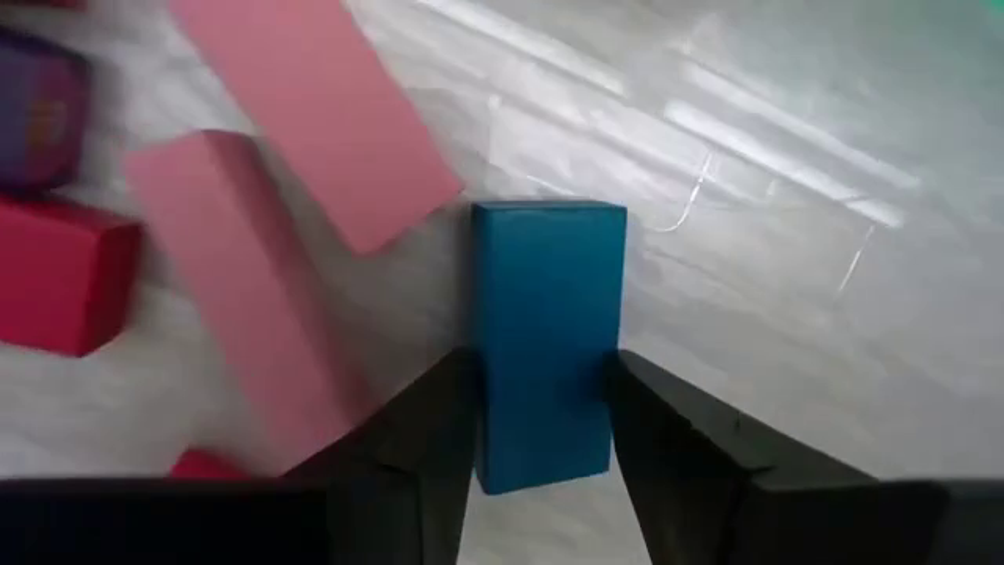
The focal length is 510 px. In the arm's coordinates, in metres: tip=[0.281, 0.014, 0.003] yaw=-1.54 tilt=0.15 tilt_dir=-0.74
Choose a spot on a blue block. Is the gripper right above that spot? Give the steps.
Blue block: pixel (549, 244)
Where the gripper would land: (549, 368)
Gap right in the image: about -0.002 m
Gap up in the image: about 0.028 m
Image right, in the arm's axes = (cos(yaw), sin(yaw)) = (cos(-1.54), sin(-1.54)) = (0.031, -1.000)
Image up, in the arm's axes = (-sin(yaw), cos(yaw)) = (1.000, 0.031)
Move = gap right * image right + gap up * image up = -0.002 * (0.031, -1.000) + 0.028 * (1.000, 0.031) = (0.028, 0.003) m
Target = tip + move = (0.281, 0.014) + (0.028, 0.003) = (0.309, 0.017) m
Distance to move = sqrt(0.028^2 + 0.003^2) = 0.028 m
Lined up (within 0.02 m)? 0.028 >= 0.02, so no
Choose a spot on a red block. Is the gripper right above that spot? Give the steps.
Red block: pixel (71, 245)
Where the gripper would land: (549, 368)
Gap right in the image: about -0.083 m
Gap up in the image: about 0.031 m
Image right, in the arm's axes = (cos(yaw), sin(yaw)) = (cos(-1.54), sin(-1.54)) = (0.031, -1.000)
Image up, in the arm's axes = (-sin(yaw), cos(yaw)) = (1.000, 0.031)
Move = gap right * image right + gap up * image up = -0.083 * (0.031, -1.000) + 0.031 * (1.000, 0.031) = (0.028, 0.084) m
Target = tip + move = (0.281, 0.014) + (0.028, 0.084) = (0.309, 0.098) m
Distance to move = sqrt(0.028^2 + 0.084^2) = 0.089 m
Lined up (within 0.02 m)? 0.089 >= 0.02, so no
